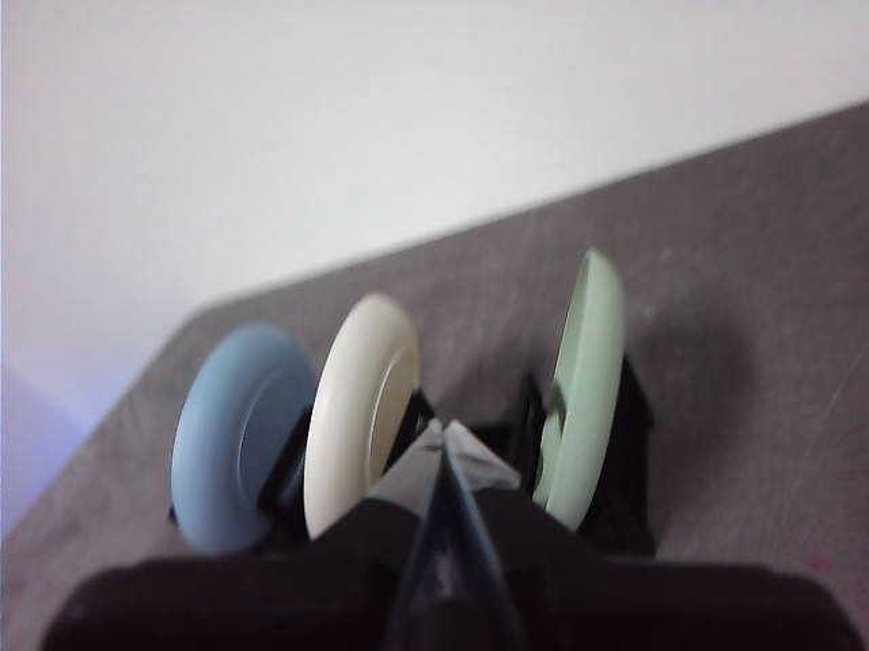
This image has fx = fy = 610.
TCP to the blue plate seen at (241, 431) along tool axis (mm) ... 294
the blue plate seen at (241, 431) offset left or right (mm) ... 156 to the left
